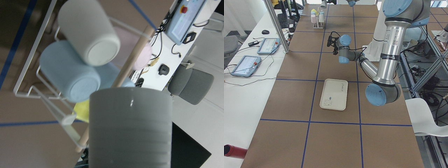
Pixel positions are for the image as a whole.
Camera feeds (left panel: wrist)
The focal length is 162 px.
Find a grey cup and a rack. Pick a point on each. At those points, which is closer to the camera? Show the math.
Grey cup: pixel (130, 129), depth ~ 10.4 cm
Rack: pixel (28, 80), depth ~ 34.4 cm
Compare the depths: 10.4 < 34.4
Closer: grey cup
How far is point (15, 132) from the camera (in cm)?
39.5
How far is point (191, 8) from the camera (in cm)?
80.7
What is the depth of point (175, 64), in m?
1.127
